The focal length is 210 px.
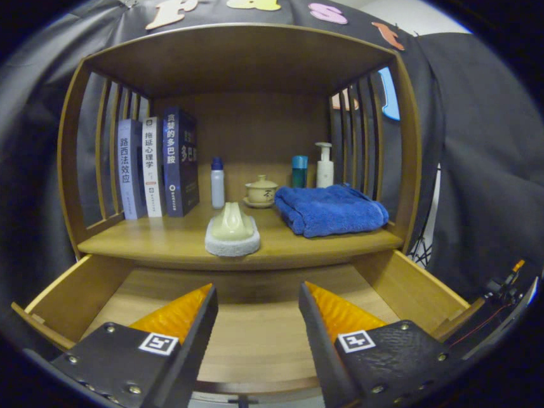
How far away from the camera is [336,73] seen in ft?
1.212

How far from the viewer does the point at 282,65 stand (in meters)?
0.348

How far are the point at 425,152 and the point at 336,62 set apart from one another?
2.327ft

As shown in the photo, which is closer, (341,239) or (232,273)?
(341,239)

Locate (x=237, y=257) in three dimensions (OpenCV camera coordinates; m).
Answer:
(-0.043, 0.078, 0.253)

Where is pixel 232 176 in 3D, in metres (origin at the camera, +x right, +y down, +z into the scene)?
(-0.113, -0.091, 0.590)

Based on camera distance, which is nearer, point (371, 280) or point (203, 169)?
point (371, 280)

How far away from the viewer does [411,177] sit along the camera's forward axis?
0.272m

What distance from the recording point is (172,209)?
16.67 inches

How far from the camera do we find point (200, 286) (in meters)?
0.349

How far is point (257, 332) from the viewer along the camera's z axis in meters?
0.243

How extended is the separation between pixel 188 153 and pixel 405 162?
0.467 m

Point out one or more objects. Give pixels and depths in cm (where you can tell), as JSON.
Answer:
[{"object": "teal bottle", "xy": [298, 172], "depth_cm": 51.8}, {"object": "blue cap", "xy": [217, 164], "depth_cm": 49.2}, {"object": "folded blue towel", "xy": [329, 209], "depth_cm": 32.0}, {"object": "white pump bottle", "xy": [324, 165], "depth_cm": 52.5}, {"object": "wooden drawer", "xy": [72, 292]}, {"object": "countertop", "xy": [167, 242], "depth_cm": 28.9}]

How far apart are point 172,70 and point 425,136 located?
98.4 cm

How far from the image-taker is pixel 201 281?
0.366 meters

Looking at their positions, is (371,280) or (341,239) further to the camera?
(371,280)

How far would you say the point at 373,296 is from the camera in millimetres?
307

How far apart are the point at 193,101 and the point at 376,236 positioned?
1.992 feet
